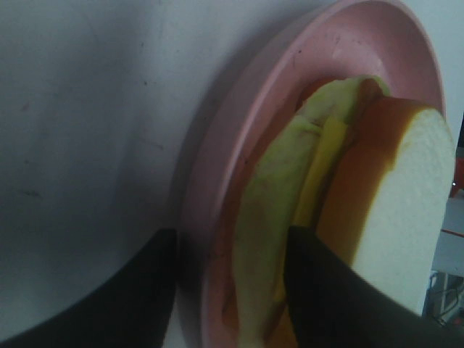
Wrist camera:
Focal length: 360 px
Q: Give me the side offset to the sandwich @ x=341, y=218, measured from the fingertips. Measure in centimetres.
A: right: 4.3 cm
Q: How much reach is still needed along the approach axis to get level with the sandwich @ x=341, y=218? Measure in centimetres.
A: ~2.3 cm
